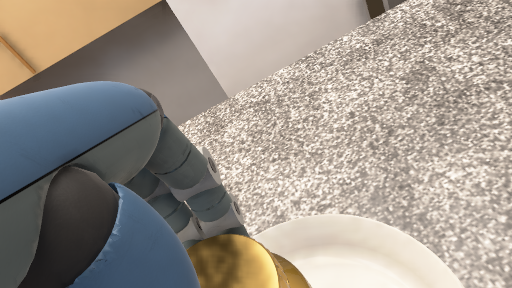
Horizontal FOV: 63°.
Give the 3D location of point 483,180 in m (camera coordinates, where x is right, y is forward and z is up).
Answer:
(0.229, 0.418, -0.037)

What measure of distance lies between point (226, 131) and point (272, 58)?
20.49 inches

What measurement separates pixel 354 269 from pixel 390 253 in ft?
0.138

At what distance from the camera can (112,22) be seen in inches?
49.17

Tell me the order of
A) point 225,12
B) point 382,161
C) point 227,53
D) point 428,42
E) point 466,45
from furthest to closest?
point 227,53 → point 225,12 → point 428,42 → point 466,45 → point 382,161

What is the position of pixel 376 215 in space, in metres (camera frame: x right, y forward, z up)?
(0.129, 0.444, -0.077)

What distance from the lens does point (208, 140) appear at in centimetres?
66.7

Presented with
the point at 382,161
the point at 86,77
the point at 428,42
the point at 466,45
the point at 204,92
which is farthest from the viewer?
the point at 204,92

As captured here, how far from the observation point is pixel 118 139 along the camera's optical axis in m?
0.144

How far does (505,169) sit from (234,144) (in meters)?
0.356

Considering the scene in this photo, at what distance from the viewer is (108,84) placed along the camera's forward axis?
0.551ft

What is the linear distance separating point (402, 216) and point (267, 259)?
24.9 centimetres

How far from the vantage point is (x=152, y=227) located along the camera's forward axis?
0.394 ft

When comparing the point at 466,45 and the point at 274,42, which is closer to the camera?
the point at 466,45

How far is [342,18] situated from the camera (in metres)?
1.103

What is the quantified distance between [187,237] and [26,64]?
47.23 inches

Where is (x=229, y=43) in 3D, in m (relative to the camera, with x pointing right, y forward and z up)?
(-0.069, 1.073, 0.260)

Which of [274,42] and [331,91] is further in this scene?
[274,42]

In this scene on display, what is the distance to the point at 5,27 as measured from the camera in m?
1.190

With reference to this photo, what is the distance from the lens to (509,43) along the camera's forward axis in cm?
52.5

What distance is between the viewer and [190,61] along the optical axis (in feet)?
5.849

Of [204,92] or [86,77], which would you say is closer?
[86,77]

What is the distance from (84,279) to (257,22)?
101.3 centimetres
